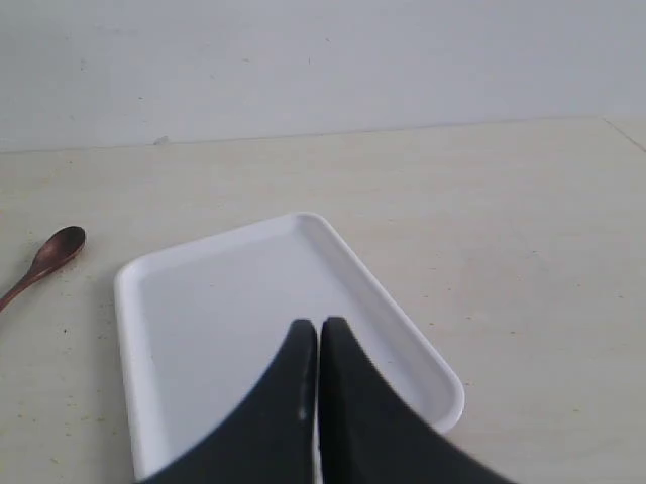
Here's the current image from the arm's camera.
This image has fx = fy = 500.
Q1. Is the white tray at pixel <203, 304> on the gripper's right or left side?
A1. left

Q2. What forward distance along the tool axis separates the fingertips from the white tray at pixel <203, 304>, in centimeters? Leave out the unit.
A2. 26.2

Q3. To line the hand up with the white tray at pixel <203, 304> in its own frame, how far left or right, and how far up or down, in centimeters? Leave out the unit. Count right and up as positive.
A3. [-9.3, -13.6]

